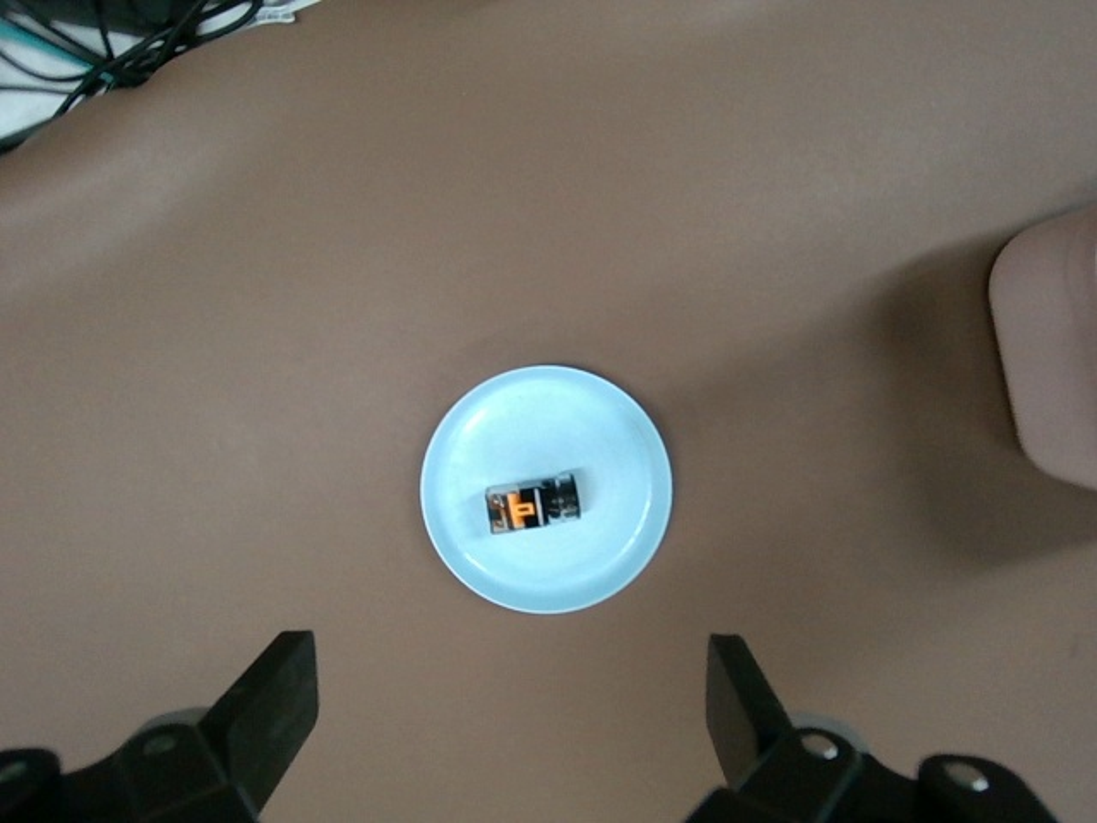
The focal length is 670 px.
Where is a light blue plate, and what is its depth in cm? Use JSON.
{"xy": [539, 420], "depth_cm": 50.0}
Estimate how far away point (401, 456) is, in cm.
50.5
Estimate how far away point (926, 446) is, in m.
0.516
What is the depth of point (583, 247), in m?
0.495
